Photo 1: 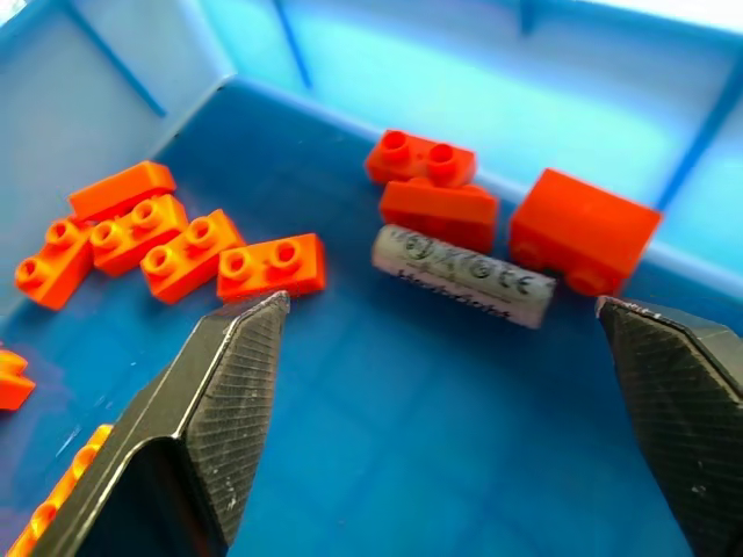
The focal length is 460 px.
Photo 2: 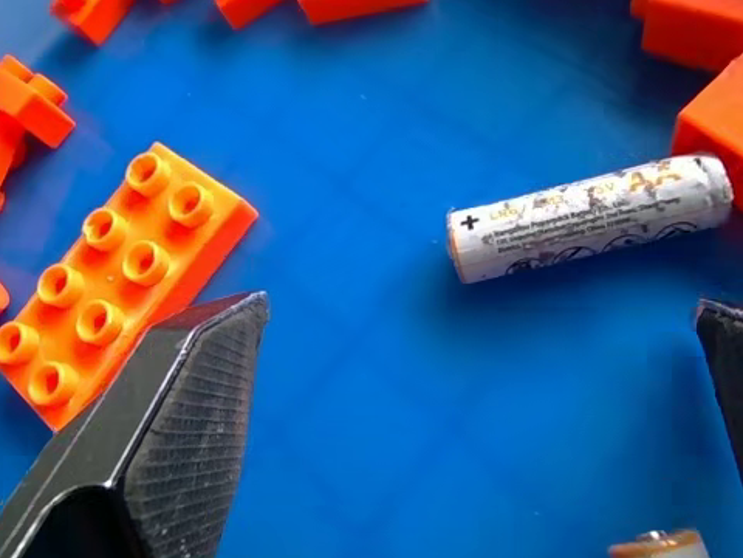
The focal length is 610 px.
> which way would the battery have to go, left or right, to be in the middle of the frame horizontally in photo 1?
Left
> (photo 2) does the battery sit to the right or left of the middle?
Right
